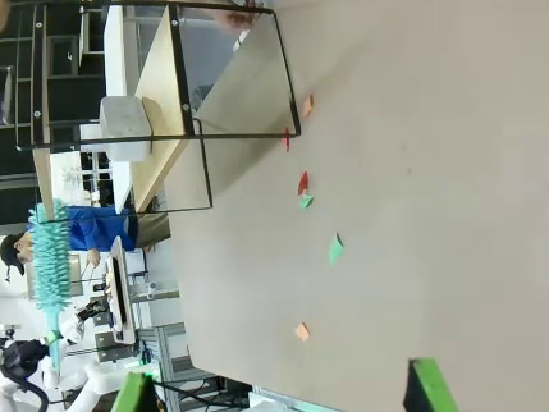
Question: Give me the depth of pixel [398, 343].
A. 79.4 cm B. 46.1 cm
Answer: B. 46.1 cm

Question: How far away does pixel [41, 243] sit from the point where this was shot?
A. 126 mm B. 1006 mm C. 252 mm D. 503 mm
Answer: B. 1006 mm

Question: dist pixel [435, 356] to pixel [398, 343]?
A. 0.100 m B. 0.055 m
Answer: B. 0.055 m

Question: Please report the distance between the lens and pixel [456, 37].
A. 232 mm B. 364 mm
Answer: B. 364 mm

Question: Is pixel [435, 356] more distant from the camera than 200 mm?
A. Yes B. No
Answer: A. Yes

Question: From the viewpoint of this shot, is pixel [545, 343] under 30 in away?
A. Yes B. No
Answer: A. Yes

